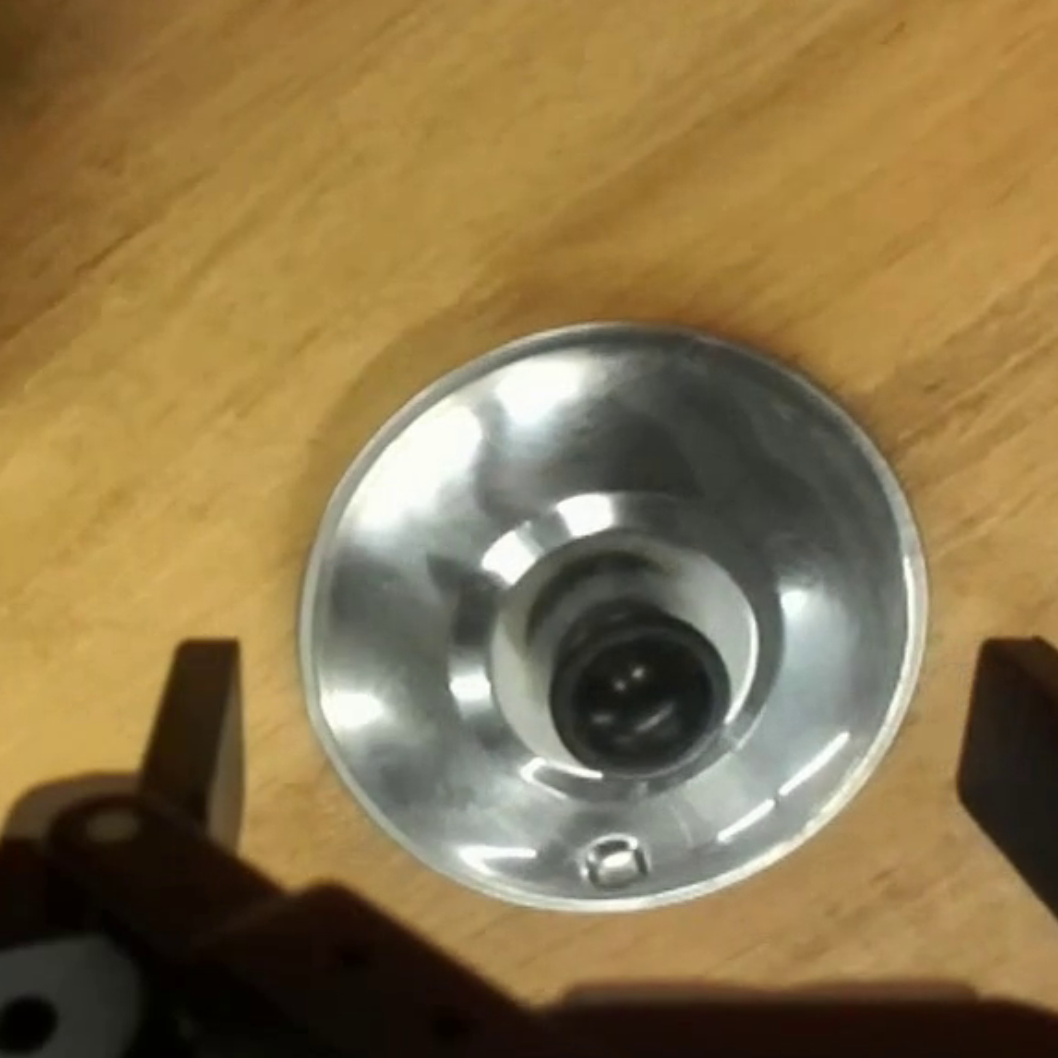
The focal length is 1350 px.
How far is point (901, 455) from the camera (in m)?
0.207
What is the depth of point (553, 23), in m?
0.189
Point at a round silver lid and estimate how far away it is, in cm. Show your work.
Location: (617, 575)
Opposite edges: (301, 617), (924, 617)
Span in the image = 924 - 301 = 623 px
Physical span ≈ 9.4 cm
Depth = focal length × physical span / span in the image = 1350 × 9.4 / 623 = 20.4 cm
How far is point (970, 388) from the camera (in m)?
0.203
